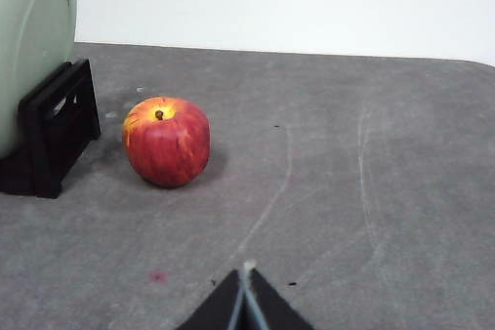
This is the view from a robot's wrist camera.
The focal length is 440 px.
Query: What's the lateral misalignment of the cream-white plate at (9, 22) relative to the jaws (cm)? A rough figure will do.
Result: Around 15 cm to the left.
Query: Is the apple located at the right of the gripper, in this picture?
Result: No
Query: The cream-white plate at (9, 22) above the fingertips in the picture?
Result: Yes.
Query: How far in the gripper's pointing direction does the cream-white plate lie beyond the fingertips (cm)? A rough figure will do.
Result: About 19 cm along the axis.
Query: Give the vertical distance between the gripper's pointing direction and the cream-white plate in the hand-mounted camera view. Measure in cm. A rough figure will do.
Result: I'd say 7 cm up.
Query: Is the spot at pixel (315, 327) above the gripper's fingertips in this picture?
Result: No.
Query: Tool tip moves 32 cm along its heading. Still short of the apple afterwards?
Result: No
